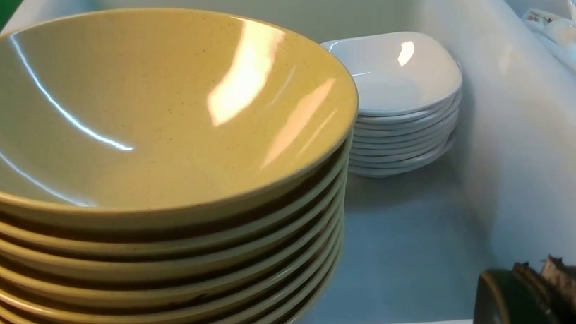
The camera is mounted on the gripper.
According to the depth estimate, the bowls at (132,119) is 41.1 cm from the camera.
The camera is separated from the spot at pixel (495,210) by 47.4 cm.
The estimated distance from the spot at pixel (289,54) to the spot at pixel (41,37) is 14.9 cm.
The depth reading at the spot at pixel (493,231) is 47.6 cm.
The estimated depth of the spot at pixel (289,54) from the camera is 39.8 cm.
